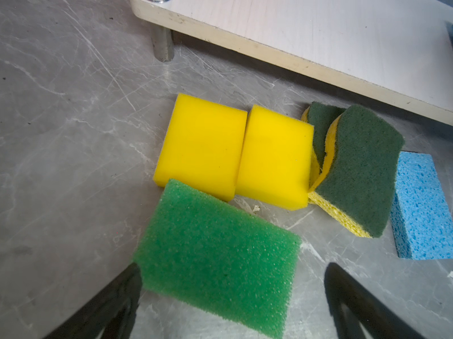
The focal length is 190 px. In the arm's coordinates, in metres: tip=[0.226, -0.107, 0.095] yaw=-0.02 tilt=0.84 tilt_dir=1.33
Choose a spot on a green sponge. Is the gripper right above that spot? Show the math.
Green sponge: at (213, 257)
Going straight down, the gripper lands at: (217, 265)
Error right in the picture ≈ -0.003 m
Error up in the picture ≈ 0.005 m
Picture right, in the arm's axes = (cos(yaw), sin(yaw)) = (cos(-0.02), sin(-0.02)) = (1.000, -0.020)
Picture up, in the arm's axes = (-sin(yaw), cos(yaw)) = (0.020, 1.000)
Move = error right * picture right + error up * picture up = -0.003 * (1.000, -0.020) + 0.005 * (0.020, 1.000) = (-0.003, 0.005) m
Target = tip + move = (0.226, -0.107) + (-0.003, 0.005) = (0.223, -0.102) m
Length of the move = sqrt((-0.003)^2 + 0.005^2) = 0.006 m
Lined up (within 0.02 m)? 0.006 < 0.02, so yes
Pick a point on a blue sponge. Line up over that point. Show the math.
Blue sponge: at (422, 226)
Going straight down, the gripper lands at: (217, 265)
Error right in the picture ≈ 0.243 m
Error up in the picture ≈ 0.027 m
Picture right, in the arm's axes = (cos(yaw), sin(yaw)) = (cos(-0.02), sin(-0.02)) = (1.000, -0.020)
Picture up, in the arm's axes = (-sin(yaw), cos(yaw)) = (0.020, 1.000)
Move = error right * picture right + error up * picture up = 0.243 * (1.000, -0.020) + 0.027 * (0.020, 1.000) = (0.244, 0.022) m
Target = tip + move = (0.226, -0.107) + (0.244, 0.022) = (0.470, -0.085) m
Length of the move = sqrt(0.244^2 + 0.022^2) = 0.245 m
Lined up to begin with (within 0.02 m)? 0.245 >= 0.02, so no
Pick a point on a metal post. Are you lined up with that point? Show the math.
Metal post: at (160, 33)
Going straight down, the gripper lands at: (217, 265)
Error right in the picture ≈ -0.062 m
Error up in the picture ≈ 0.202 m
Picture right, in the arm's axes = (cos(yaw), sin(yaw)) = (cos(-0.02), sin(-0.02)) = (1.000, -0.020)
Picture up, in the arm's axes = (-sin(yaw), cos(yaw)) = (0.020, 1.000)
Move = error right * picture right + error up * picture up = -0.062 * (1.000, -0.020) + 0.202 * (0.020, 1.000) = (-0.058, 0.203) m
Target = tip + move = (0.226, -0.107) + (-0.058, 0.203) = (0.168, 0.096) m
Length of the move = sqrt((-0.058)^2 + 0.203^2) = 0.211 m
Lined up (within 0.02 m)? 0.211 >= 0.02, so no
